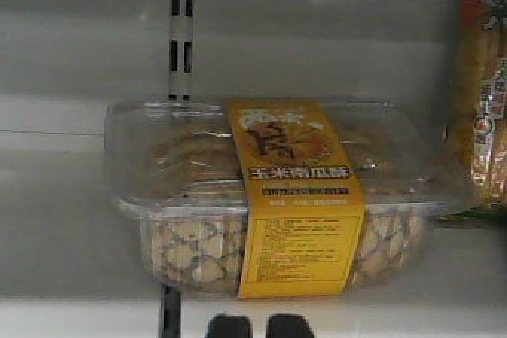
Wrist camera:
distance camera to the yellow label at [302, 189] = 45.2 centimetres
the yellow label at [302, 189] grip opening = 7.0 centimetres
